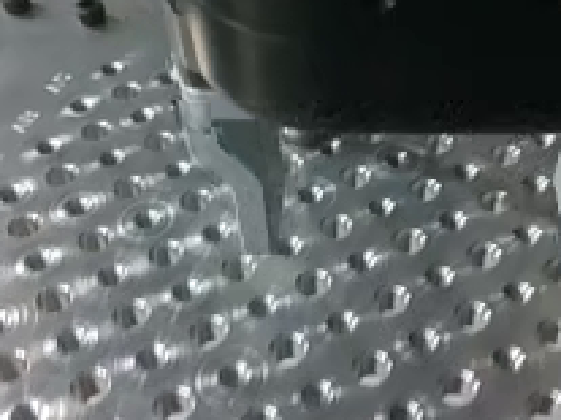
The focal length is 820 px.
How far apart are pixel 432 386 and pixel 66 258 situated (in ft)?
0.324

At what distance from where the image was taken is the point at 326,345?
194mm

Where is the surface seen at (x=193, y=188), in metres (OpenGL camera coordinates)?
(-0.024, 0.006, -0.234)

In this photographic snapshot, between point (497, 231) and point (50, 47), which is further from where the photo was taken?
point (50, 47)

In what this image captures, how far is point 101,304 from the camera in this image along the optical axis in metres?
0.207

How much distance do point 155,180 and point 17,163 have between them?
1.62 inches

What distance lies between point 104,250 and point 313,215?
0.055m

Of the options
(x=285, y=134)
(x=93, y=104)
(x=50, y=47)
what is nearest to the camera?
(x=285, y=134)

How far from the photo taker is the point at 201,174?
23.8 cm

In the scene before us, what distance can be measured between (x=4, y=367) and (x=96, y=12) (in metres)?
0.141

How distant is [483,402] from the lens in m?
0.181

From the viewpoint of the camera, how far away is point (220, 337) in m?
0.198

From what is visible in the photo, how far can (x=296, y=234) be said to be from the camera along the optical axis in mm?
219

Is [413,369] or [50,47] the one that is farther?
[50,47]

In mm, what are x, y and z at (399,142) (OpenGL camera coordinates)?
(35, 20, -241)

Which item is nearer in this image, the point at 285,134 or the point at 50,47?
the point at 285,134

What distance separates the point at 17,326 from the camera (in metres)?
0.205

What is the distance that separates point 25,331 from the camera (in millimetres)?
204

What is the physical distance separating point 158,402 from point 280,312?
0.035 m

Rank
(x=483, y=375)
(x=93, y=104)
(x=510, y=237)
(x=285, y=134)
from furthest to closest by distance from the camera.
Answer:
(x=93, y=104) > (x=285, y=134) > (x=510, y=237) > (x=483, y=375)

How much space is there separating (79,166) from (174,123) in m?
0.031

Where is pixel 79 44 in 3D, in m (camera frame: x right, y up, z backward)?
(-0.067, 0.056, -0.285)

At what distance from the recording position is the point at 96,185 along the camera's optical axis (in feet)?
0.776
